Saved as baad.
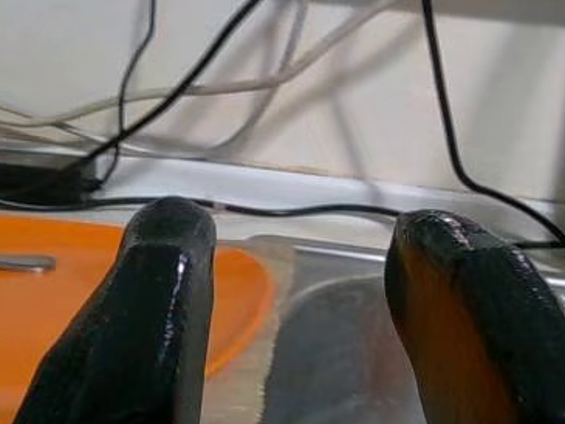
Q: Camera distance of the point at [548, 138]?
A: It's about 20 inches away.
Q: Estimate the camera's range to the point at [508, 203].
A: Somewhere near 18 inches.
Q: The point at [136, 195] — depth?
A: Maybe 20 inches.
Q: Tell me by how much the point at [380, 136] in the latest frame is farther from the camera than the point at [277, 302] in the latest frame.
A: The point at [380, 136] in the latest frame is 8 inches farther back.
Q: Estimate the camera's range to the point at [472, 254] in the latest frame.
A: That's 3 inches.
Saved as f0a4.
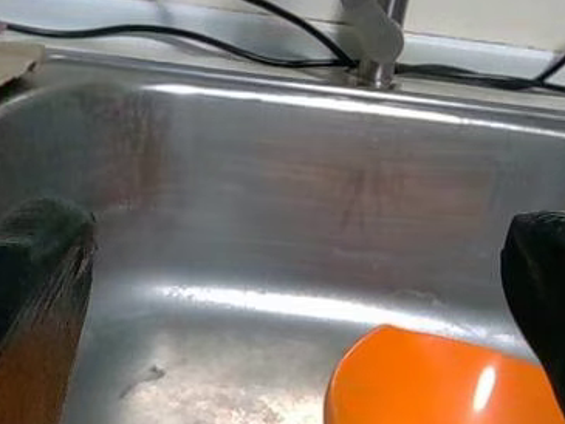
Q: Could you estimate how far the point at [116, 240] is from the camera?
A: That's 17 inches.
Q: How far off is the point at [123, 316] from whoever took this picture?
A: I'd say 18 inches.
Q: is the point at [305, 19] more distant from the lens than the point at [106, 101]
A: Yes
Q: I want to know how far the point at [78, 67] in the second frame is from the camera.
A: Close to 16 inches.
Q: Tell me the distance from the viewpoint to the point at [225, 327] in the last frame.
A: The depth is 18 inches.
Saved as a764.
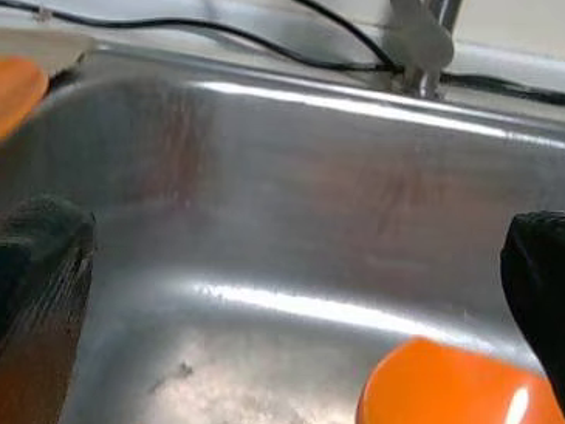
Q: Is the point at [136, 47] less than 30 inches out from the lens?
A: Yes
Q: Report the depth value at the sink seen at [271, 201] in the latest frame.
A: Roughly 18 inches.
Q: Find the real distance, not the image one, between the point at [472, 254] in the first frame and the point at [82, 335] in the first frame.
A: About 2 inches.
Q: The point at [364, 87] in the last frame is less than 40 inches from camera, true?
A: Yes
